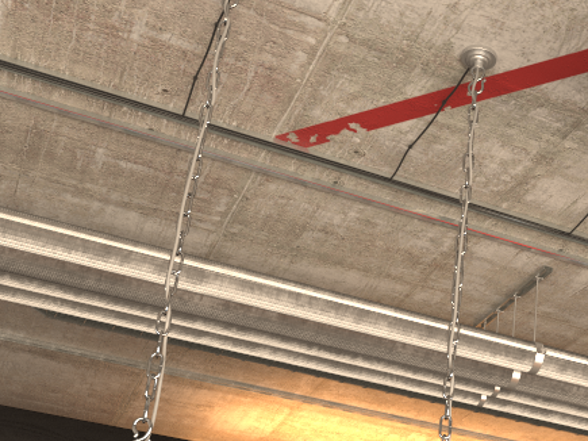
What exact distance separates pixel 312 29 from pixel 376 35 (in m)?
0.17

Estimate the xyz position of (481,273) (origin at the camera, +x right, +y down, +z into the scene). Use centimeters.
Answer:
(70, 20, 424)

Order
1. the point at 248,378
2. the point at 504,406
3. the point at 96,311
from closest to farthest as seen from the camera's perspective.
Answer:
the point at 96,311
the point at 504,406
the point at 248,378

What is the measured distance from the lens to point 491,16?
2.98 m

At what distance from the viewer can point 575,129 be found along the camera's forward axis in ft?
11.0

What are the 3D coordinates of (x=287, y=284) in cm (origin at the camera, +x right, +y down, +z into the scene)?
(-2, 21, 381)

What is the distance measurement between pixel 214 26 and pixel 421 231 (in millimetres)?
1170

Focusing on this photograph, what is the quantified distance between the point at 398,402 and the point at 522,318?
1.22m

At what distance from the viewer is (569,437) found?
5708mm

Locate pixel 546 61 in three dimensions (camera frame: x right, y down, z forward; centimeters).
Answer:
(69, -44, 309)

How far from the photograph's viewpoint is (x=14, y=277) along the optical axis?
156 inches

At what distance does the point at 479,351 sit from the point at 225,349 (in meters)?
1.03

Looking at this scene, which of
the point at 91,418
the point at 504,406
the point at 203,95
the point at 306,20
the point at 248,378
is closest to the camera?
the point at 306,20

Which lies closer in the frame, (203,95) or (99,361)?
(203,95)

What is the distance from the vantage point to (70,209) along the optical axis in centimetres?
427

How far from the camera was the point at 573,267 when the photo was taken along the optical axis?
408 centimetres

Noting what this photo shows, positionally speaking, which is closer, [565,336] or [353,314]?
[353,314]

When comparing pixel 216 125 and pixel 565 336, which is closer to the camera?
pixel 216 125

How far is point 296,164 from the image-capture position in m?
3.77

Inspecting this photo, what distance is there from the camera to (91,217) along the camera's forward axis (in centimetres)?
430

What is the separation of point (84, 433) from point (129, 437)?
19 centimetres

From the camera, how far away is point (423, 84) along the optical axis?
129 inches

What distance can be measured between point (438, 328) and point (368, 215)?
0.46m
